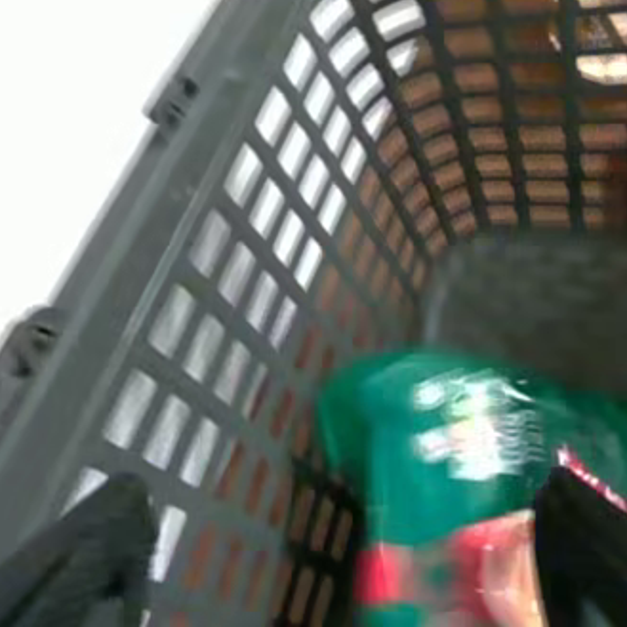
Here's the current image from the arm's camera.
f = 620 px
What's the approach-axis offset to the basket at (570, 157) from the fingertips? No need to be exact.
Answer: The gripper's remaining advance to be level with the basket is 30 cm.
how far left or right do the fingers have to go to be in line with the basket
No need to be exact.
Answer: The arm's lateral step to align the jaws with the basket is 13 cm to the right.
